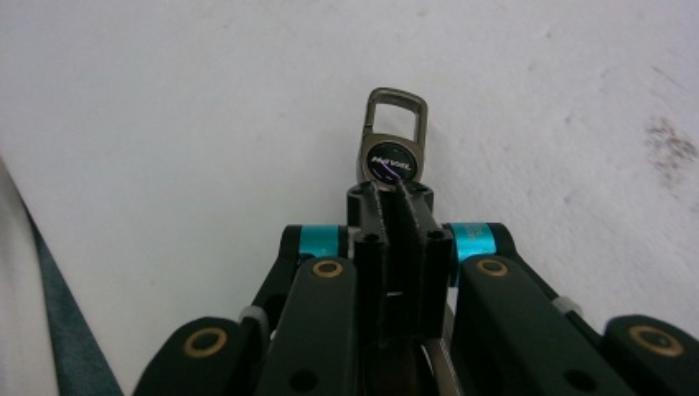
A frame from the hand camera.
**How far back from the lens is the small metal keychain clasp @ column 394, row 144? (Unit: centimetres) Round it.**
12 cm, roughly.

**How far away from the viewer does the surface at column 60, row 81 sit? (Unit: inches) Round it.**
About 7 in from the camera.

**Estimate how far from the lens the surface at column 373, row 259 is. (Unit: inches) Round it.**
Close to 3 in.

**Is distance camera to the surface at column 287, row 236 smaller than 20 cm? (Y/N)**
Y

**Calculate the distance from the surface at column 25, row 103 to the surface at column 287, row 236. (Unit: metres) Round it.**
Estimated: 0.18 m.

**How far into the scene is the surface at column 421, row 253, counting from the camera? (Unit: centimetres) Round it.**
That's 8 cm.

